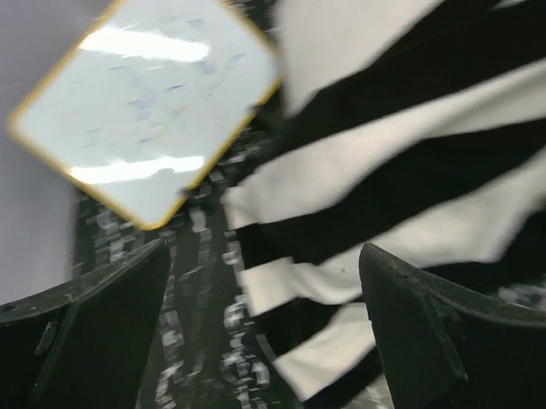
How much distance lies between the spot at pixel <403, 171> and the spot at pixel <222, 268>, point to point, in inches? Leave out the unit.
10.7
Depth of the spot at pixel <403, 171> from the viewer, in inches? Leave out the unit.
9.4
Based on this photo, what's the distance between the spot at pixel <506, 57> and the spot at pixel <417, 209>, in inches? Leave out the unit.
4.4
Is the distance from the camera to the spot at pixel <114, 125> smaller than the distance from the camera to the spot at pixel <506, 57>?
no
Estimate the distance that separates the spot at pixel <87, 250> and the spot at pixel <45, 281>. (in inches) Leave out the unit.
2.8
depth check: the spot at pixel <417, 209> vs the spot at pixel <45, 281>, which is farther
spot at pixel <45, 281>
